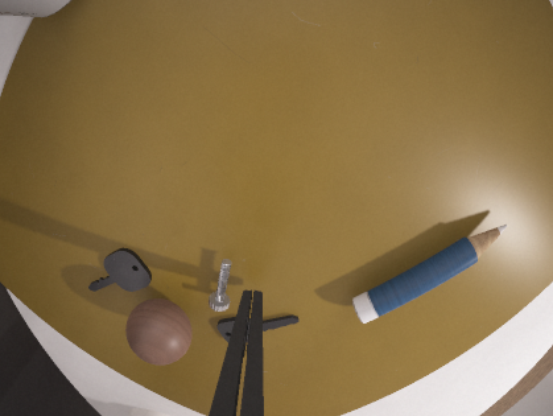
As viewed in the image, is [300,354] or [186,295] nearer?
[186,295]

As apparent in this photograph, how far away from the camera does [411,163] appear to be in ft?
0.382

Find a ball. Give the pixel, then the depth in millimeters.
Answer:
[159, 332], 123 millimeters

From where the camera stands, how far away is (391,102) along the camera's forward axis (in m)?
0.105

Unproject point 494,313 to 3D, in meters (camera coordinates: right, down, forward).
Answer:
(0.181, 0.084, 0.167)

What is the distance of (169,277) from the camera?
146 mm

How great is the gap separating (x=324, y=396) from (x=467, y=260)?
18.0 centimetres

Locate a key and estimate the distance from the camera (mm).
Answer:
[268,324], 157 mm

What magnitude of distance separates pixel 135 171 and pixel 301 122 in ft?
0.259

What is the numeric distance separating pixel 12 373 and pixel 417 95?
770mm

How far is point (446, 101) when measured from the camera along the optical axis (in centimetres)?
10.3

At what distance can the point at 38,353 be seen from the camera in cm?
42.0

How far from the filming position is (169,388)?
20.9cm

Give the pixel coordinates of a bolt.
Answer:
(219, 299)

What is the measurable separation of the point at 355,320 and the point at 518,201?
0.423ft

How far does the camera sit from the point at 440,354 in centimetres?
18.7

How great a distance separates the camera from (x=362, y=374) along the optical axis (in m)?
0.193

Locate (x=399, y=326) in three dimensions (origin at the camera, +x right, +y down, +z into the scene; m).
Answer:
(0.085, 0.081, 0.166)

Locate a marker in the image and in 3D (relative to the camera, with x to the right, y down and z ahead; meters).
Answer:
[424,276], at (0.078, 0.035, 0.129)

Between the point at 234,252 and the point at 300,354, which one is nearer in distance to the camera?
the point at 234,252
